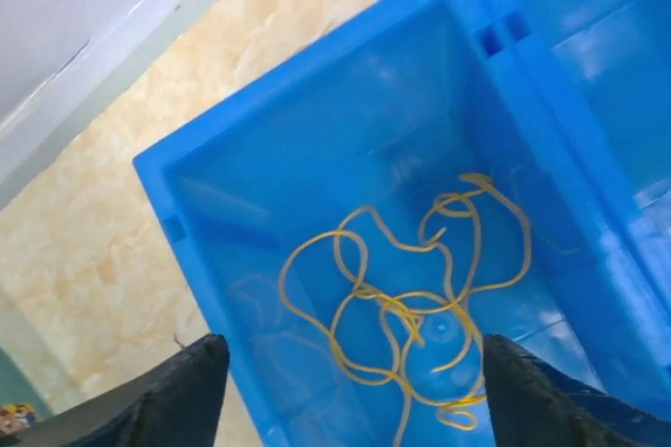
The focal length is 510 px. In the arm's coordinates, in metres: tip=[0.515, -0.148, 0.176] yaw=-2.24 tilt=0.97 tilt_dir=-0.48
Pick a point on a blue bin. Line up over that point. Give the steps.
Blue bin: at (437, 93)
Going straight down, the gripper lands at: (422, 333)
Offset right in the picture ≈ 0.015 m
Offset up in the picture ≈ 0.123 m
Picture right, in the arm's axes = (cos(yaw), sin(yaw)) = (cos(-2.24), sin(-2.24)) = (-0.620, -0.784)
Picture up, in the arm's axes = (-sin(yaw), cos(yaw)) = (0.784, -0.620)
Move = offset right * picture right + offset up * picture up = 0.015 * (-0.620, -0.784) + 0.123 * (0.784, -0.620) = (0.087, -0.088) m
Target = tip + move = (0.515, -0.148) + (0.087, -0.088) = (0.602, -0.236) m
Length of the move = sqrt(0.087^2 + (-0.088)^2) = 0.124 m
Lined up already (within 0.02 m)? 0.124 >= 0.02, so no
